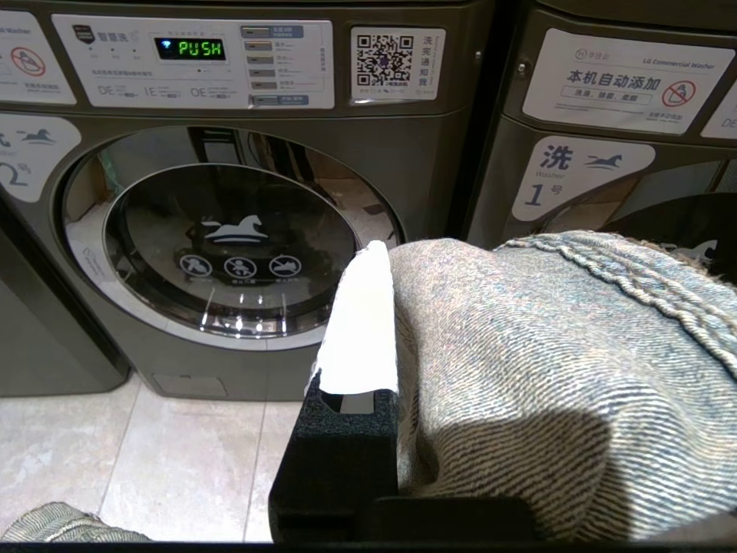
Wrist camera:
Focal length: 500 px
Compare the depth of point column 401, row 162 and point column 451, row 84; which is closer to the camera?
point column 451, row 84
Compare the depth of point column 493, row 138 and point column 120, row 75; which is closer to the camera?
point column 120, row 75
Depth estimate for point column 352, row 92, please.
approximately 577 millimetres
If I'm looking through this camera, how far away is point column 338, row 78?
approximately 560 millimetres
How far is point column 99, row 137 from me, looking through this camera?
approximately 615 millimetres
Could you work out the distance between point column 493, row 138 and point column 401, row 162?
approximately 124 millimetres
